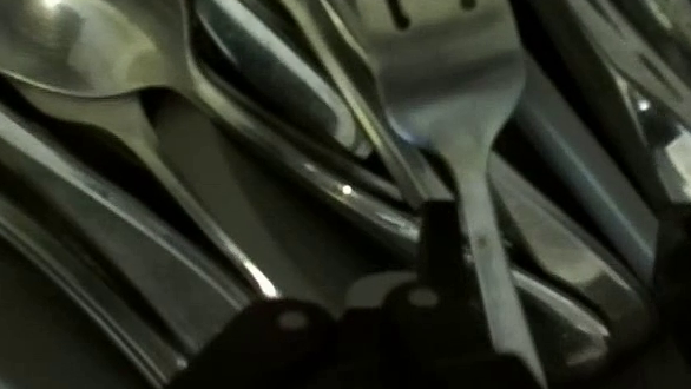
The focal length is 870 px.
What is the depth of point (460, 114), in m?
0.156
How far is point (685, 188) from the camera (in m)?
0.183
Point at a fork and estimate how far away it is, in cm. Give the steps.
Location: (452, 97)
Edge pixels: (392, 123), (524, 73)
Size in pixels = √((524 - 392)² + (123 - 73)²) = 141 px
Real size ≈ 2.5 cm
Distance = focal length × real size / size in pixels = 870 × 2.5 / 141 = 15.4 cm
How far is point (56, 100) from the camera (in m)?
0.178
